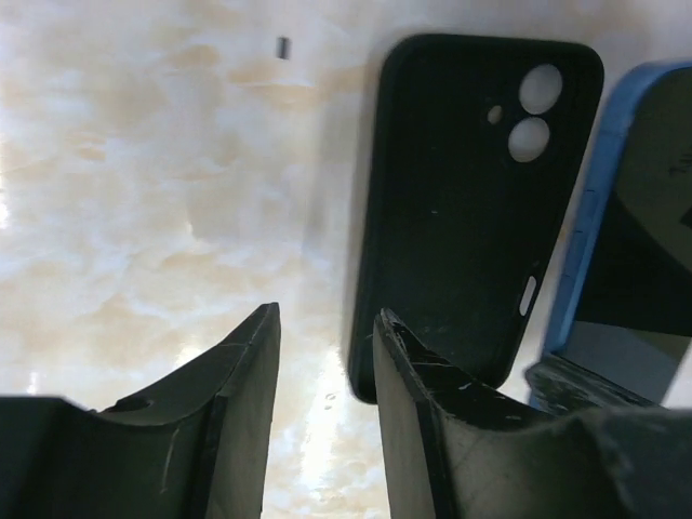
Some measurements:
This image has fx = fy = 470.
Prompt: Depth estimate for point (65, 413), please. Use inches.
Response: 1.3 in.

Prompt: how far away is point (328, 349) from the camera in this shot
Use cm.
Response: 20.5 cm.

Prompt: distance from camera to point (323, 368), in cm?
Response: 20.9 cm.

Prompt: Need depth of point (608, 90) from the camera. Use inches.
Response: 6.8 in.

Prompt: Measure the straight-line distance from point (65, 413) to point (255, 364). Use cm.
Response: 6.5 cm.

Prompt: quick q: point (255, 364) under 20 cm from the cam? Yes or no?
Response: Yes.

